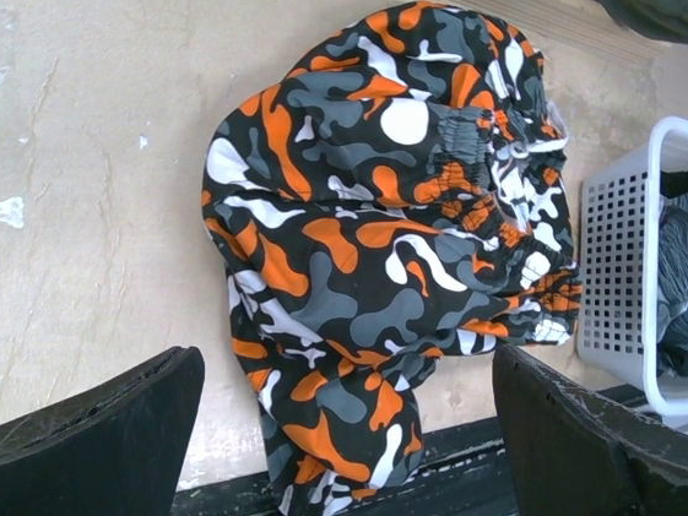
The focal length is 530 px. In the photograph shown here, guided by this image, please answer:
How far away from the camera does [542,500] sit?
0.10 meters

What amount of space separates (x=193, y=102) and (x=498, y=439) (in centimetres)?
38.3

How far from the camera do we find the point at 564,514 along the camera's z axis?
0.298 feet

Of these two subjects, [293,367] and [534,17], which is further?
[534,17]

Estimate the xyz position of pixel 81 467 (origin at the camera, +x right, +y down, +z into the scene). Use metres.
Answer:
(-0.043, 0.035, 0.088)

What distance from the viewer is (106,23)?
0.33 m

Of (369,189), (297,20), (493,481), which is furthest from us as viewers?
(493,481)

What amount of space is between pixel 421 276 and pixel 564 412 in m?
0.20

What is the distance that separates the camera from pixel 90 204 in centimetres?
32.6

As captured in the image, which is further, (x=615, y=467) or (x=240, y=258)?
(x=240, y=258)

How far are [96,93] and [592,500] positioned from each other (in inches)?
13.51

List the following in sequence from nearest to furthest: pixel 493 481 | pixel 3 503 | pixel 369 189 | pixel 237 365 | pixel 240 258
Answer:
pixel 3 503 < pixel 240 258 < pixel 369 189 < pixel 237 365 < pixel 493 481

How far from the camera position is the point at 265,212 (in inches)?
13.02

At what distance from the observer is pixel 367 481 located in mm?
354

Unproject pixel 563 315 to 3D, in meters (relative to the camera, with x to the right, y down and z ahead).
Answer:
(0.151, 0.040, 0.353)

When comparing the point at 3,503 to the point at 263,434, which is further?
the point at 263,434

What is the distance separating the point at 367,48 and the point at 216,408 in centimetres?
27.0

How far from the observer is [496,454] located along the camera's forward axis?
1.548 feet

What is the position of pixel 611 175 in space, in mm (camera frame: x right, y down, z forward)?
(260, -80, 498)

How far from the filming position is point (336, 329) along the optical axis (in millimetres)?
297

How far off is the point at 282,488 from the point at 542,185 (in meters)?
0.34

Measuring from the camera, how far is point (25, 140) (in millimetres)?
311

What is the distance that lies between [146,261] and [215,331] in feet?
0.21
